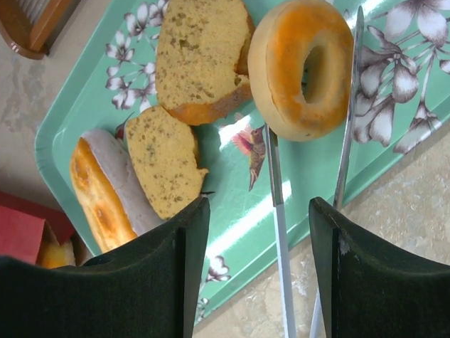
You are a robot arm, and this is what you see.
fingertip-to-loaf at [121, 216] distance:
202 millimetres
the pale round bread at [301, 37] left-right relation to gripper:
Right
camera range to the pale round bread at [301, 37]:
196 millimetres
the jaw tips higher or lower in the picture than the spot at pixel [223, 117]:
Lower
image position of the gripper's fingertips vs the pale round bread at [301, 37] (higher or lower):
Lower
